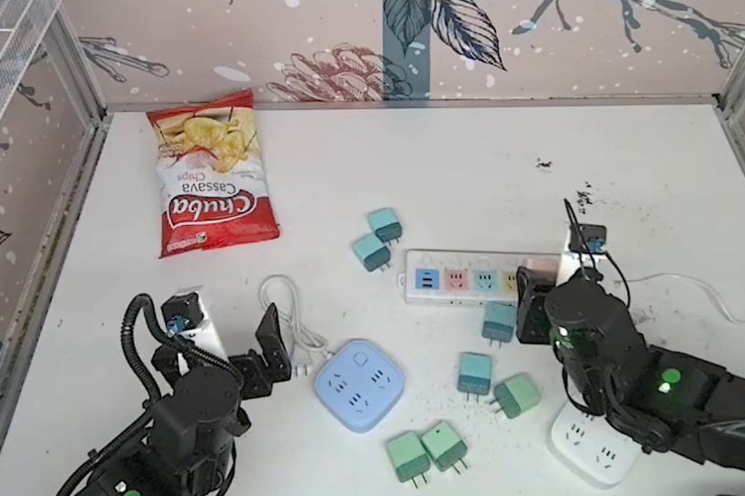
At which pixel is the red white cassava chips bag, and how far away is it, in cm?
(214, 192), 106.1 cm
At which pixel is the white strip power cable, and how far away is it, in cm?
(629, 223), 106.8 cm
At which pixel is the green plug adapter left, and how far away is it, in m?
(406, 450), 0.835 m
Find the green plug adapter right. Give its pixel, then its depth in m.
(446, 450), 0.820 m
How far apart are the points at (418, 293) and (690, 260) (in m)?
0.424
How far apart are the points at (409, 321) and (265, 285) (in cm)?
21.8
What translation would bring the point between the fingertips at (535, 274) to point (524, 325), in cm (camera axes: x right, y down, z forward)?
-3.5, 3.9, -9.7
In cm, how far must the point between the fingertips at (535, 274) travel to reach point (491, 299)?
14.6
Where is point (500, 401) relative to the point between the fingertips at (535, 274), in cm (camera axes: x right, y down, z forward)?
-3.3, 17.6, 5.3
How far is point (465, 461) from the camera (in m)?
0.828
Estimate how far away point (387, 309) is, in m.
0.984
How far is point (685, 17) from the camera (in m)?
1.148
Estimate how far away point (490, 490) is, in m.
0.816
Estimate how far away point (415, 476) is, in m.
0.810
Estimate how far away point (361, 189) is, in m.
1.109
